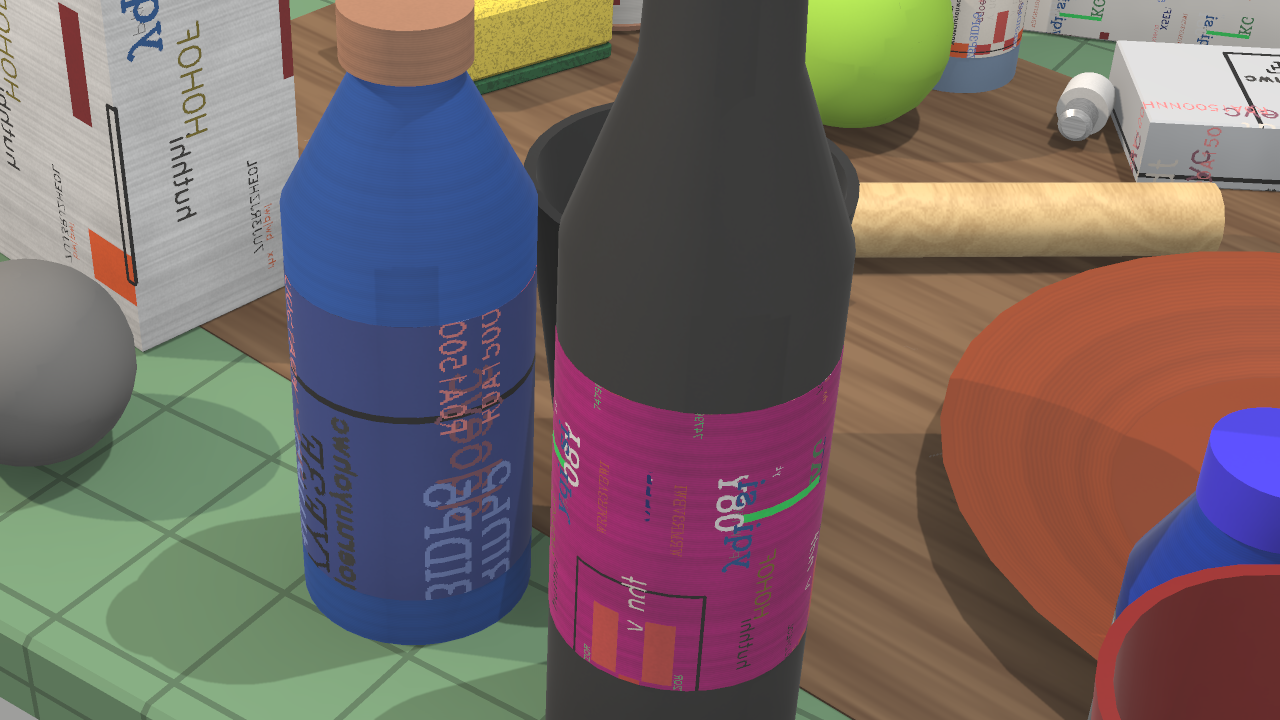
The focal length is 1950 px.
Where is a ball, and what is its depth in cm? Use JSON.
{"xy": [59, 362], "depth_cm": 50.9}
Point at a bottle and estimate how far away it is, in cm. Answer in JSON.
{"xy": [412, 335], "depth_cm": 43.6}
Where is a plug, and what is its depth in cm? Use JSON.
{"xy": [1085, 106], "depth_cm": 71.5}
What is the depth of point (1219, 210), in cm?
64.5
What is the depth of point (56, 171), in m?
0.578
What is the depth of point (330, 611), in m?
0.494
